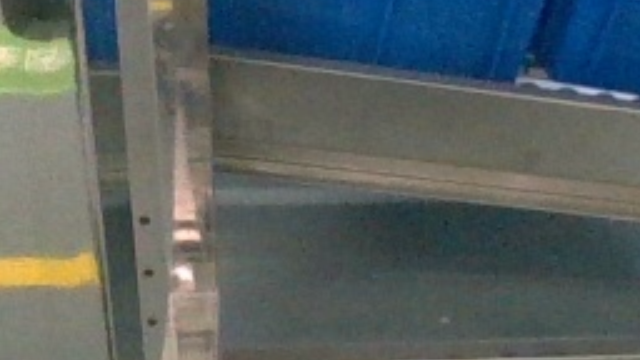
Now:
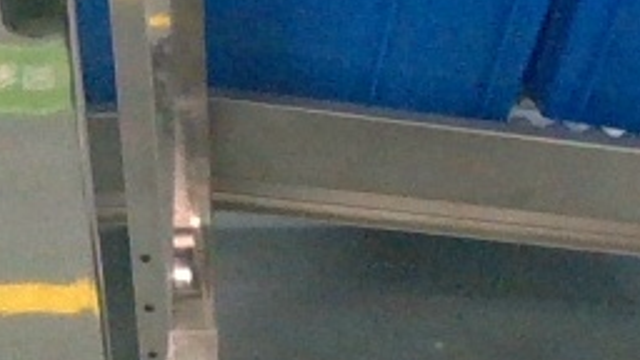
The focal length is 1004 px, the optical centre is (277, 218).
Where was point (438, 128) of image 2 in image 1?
[445, 90]
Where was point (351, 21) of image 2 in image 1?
out of view
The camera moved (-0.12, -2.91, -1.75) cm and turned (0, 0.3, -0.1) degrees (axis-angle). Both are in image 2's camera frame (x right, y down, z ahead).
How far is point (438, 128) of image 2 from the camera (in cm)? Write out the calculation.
Match in image 1: (445, 90)
Lens distortion: small
Without the rotation = (445, 90) rotated by (0, -0.3, 0.1) degrees = (440, 90)
Shift in y = 90 - 128 = -38 px
Pixels from centre = 90 - 218 = -128 px
Depth = (focal length * move down - pixels from centre * move ahead) / shift = (1004 * (-2.91) - (-128) * (-1.75)) / (-38) = (-2921.64 - 224) / (-38) = -3145.64 / (-38) = 82.8 cm
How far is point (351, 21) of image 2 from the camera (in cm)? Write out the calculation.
Match in image 1: out of view, so can't triangulate
Depth: about 83.1 cm
